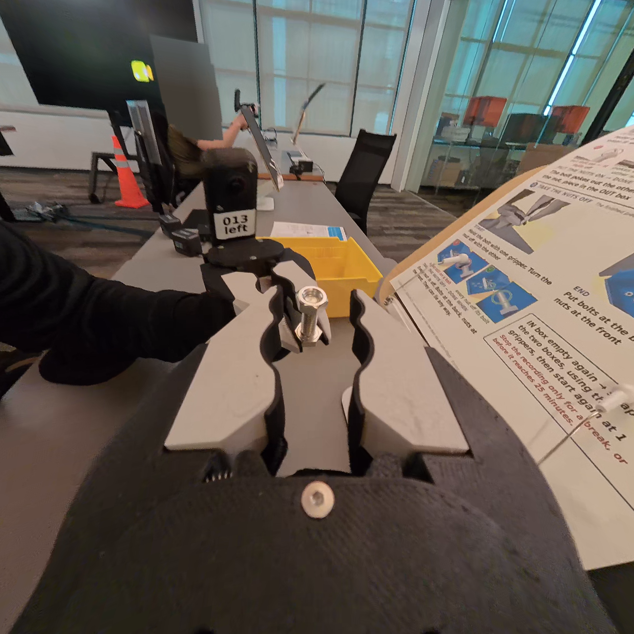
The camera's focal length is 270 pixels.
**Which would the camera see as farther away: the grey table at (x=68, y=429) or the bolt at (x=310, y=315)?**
the grey table

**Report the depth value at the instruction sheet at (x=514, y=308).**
0.22 meters

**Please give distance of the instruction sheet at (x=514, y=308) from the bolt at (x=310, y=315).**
0.18 meters

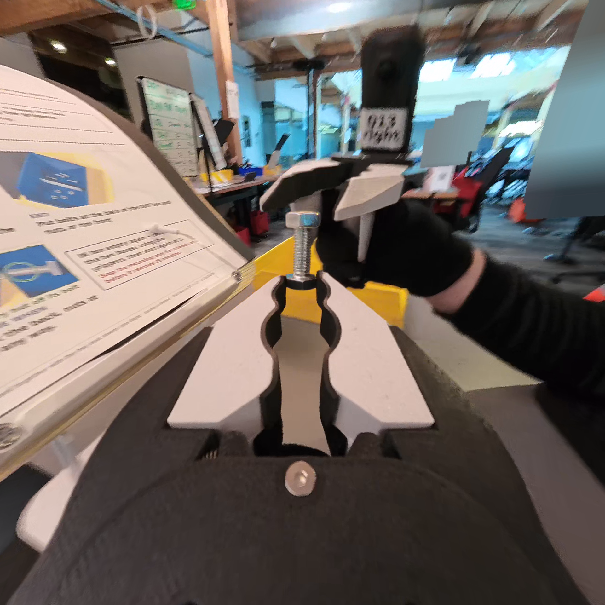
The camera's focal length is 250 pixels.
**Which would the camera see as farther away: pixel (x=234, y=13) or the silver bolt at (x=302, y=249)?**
pixel (x=234, y=13)

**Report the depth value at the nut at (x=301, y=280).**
0.14 meters

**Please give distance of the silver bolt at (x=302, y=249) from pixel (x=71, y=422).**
0.17 meters

